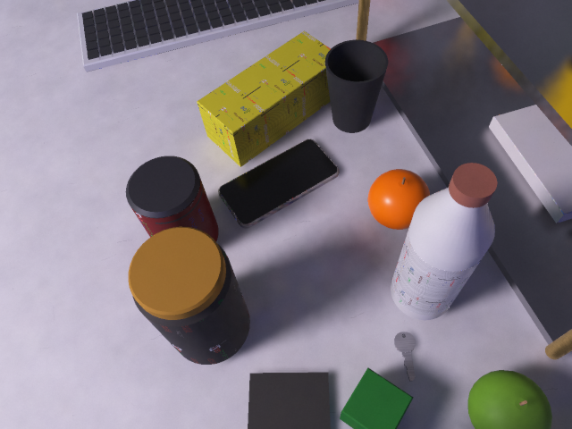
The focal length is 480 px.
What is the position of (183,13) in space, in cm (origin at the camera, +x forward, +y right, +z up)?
(75.2, -16.0, 31.3)

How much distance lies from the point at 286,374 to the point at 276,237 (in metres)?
0.157

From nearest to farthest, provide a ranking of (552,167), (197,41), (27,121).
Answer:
(552,167), (27,121), (197,41)

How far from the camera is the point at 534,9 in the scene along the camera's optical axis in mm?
427

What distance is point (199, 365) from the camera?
1.606ft

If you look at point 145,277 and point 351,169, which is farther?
point 351,169

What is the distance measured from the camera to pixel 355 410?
41.6 cm

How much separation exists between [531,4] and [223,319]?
1.274 feet

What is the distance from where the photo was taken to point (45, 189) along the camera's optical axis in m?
0.615

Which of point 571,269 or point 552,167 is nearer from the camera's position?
point 571,269

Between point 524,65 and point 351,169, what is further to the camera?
point 351,169

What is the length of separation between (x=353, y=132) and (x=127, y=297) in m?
0.345

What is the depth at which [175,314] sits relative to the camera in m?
0.364

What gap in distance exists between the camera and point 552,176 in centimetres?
54.2

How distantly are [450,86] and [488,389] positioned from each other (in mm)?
402

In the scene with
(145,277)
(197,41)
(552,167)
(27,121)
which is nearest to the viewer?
(145,277)

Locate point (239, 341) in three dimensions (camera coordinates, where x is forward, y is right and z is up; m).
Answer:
(0.478, -0.046, -0.126)

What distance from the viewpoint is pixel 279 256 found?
546 millimetres

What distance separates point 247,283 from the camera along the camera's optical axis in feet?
1.745

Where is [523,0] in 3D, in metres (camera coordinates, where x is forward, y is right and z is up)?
(0.434, 0.214, 0.193)

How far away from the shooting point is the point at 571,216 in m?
0.529

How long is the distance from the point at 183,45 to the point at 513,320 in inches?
23.01

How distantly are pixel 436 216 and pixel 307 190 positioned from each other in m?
0.233
